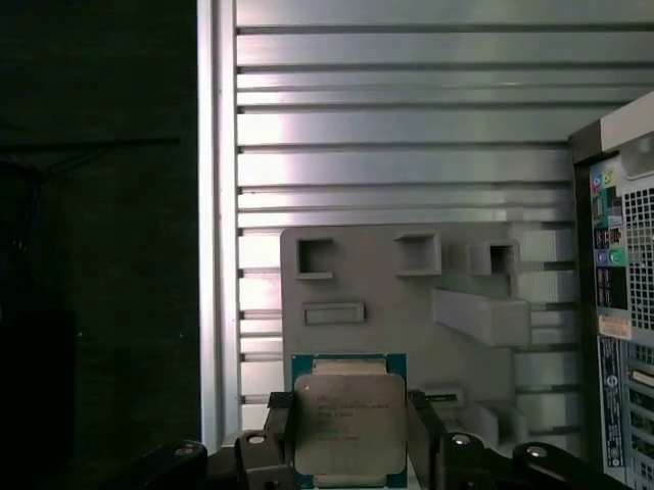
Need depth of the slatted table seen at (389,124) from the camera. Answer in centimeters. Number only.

39.6

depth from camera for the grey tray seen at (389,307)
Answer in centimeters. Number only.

38.2

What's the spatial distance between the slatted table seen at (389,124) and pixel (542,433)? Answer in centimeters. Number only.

33.4

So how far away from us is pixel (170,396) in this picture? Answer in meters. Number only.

1.183

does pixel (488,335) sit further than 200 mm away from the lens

Yes.

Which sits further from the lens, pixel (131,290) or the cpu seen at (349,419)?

pixel (131,290)

